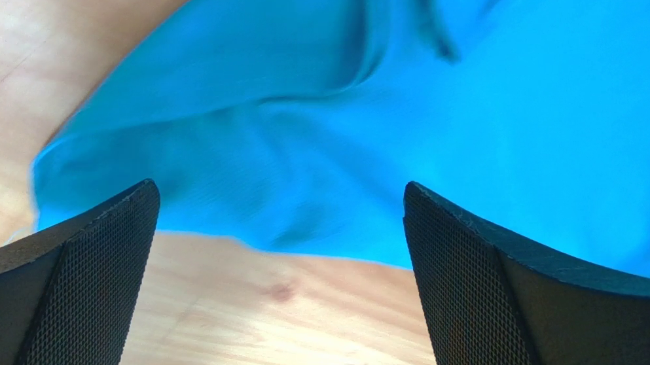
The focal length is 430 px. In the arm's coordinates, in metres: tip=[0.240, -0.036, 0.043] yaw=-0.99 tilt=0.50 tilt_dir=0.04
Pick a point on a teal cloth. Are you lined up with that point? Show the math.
Teal cloth: at (289, 102)
Spot straight below the gripper: (258, 148)
Gap right in the picture: about 0.013 m
Gap up in the picture: about 0.020 m
Picture right, in the arm's axes = (cos(yaw), sin(yaw)) = (cos(-0.99), sin(-0.99)) = (0.549, -0.836)
Picture up, in the arm's axes = (-sin(yaw), cos(yaw)) = (0.836, 0.549)
Move = gap right * picture right + gap up * picture up = 0.013 * (0.549, -0.836) + 0.020 * (0.836, 0.549) = (0.024, 0.000) m
Target = tip + move = (0.240, -0.036) + (0.024, 0.000) = (0.264, -0.036) m
Length of the move = sqrt(0.024^2 + 0.000^2) = 0.024 m
Lined up (within 0.02 m)? 0.024 >= 0.02, so no
